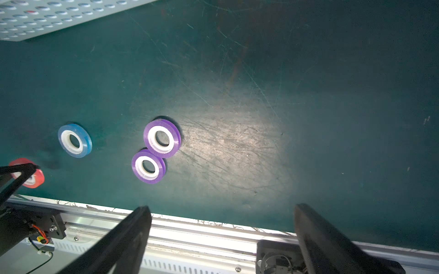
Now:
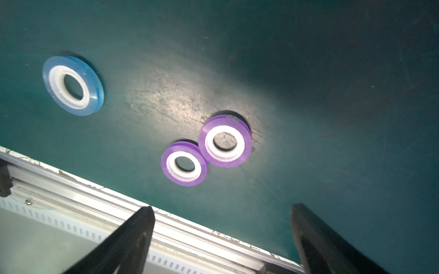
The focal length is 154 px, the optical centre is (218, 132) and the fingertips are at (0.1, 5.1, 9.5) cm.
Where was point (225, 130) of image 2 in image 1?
[156, 130]
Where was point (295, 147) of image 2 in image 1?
[207, 122]
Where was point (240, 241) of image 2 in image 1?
[223, 224]
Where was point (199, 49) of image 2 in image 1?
[123, 88]
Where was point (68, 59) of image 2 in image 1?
[67, 125]
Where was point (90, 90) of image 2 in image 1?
[81, 139]
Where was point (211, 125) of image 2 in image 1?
[147, 130]
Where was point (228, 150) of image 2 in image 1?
[168, 144]
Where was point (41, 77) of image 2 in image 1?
[58, 141]
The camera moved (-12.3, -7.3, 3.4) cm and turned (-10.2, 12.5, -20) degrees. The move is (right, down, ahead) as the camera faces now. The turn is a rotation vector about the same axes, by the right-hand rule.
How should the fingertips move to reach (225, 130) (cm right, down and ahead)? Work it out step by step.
Same point in image 1: (156, 130)
Lens distortion: small
Without the rotation = (156, 130) rotated by (10.2, -12.5, 20) degrees = (121, 70)
Shift in x = 121 − 225 = -104 px
Pixels from centre = 121 − 218 = -97 px
Depth = (focal length × move right − pixels from centre × move ahead) ÷ shift = (154 × (-12.3) − (-97) × 3.4) ÷ (-104) = (-1894.2 − (-329.8)) ÷ (-104) = -1564.4 ÷ (-104) = 15.0 cm
Right of the camera = (x − centre x) × depth ÷ focal length = (225 − 218) × 15.0 ÷ 154 = 0.7 cm
Down from the camera = (y − centre y) × depth ÷ focal length = (130 − 132) × 15.0 ÷ 154 = -0.2 cm
Offset = (right, down, depth) − fingertips = (0.7, -0.2, 15.0) − (0.1, 5.1, 9.5) = (0.6, -5.3, 5.5) cm
Between the fingers? no
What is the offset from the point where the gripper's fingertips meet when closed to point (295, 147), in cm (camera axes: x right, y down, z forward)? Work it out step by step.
Same point in image 1: (207, 122)
Lens distortion: small
Without the rotation = (207, 122) rotated by (10.2, -12.5, 20) degrees = (181, 84)
Shift in x = 181 − 295 = -114 px
Pixels from centre = 181 − 218 = -37 px
Depth = (focal length × move right − pixels from centre × move ahead) ÷ shift = (154 × (-12.3) − (-37) × 3.4) ÷ (-114) = (-1894.2 − (-125.8)) ÷ (-114) = -1768.4 ÷ (-114) = 15.5 cm
Right of the camera = (x − centre x) × depth ÷ focal length = (295 − 218) × 15.5 ÷ 154 = 7.8 cm
Down from the camera = (y − centre y) × depth ÷ focal length = (147 − 132) × 15.5 ÷ 154 = 1.5 cm
Offset = (right, down, depth) − fingertips = (7.8, 1.5, 15.5) − (0.1, 5.1, 9.5) = (7.7, -3.6, 6.0) cm
Between the fingers? no
